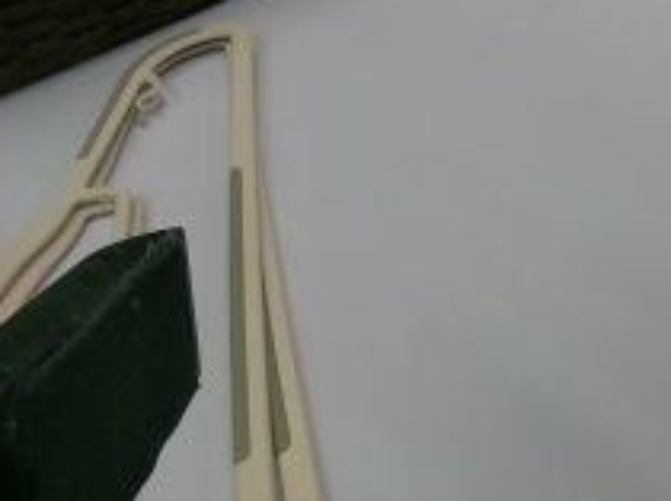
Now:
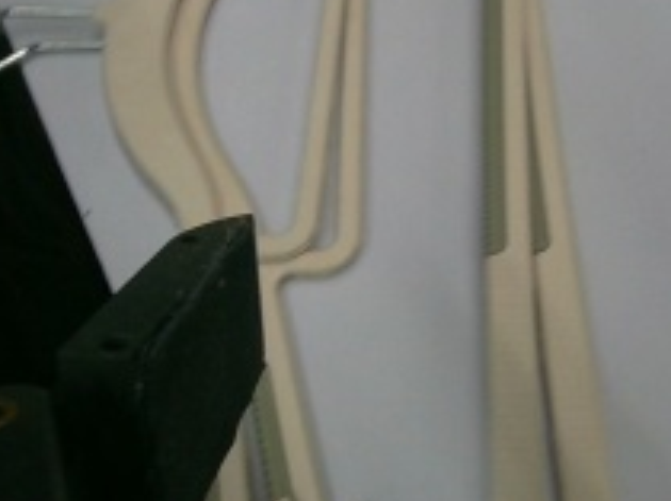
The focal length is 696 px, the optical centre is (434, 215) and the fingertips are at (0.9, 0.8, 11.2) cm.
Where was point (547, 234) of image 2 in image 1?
[288, 436]
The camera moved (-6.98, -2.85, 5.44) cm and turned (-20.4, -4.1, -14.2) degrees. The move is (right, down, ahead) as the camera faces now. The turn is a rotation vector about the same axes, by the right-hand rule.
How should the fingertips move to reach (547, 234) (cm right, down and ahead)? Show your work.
In image 1: (288, 436)
Lens distortion: small
With the camera's turn undone = (288, 436) rotated by (20.4, 4.1, 14.2) degrees = (327, 148)
Shift in x = 327 - 547 = -220 px
Pixels from centre = 327 - 434 = -107 px
Depth = (focal length × move right - pixels from centre × move ahead) / shift = (696 × (-6.98) - (-107) × 5.44) / (-220) = (-4858.08 - (-582.08)) / (-220) = -4276 / (-220) = 19.4 cm
Right of the camera = (x - centre x) × depth / focal length = (547 - 434) × 19.4 / 696 = 3.1 cm
Down from the camera = (y - centre y) × depth / focal length = (234 - 215) × 19.4 / 696 = 0.5 cm
Offset = (right, down, depth) - fingertips = (3.1, 0.5, 19.4) - (0.9, 0.8, 11.2) = (2.2, -0.3, 8.2) cm
Would the fingertips close on that exact spot? no
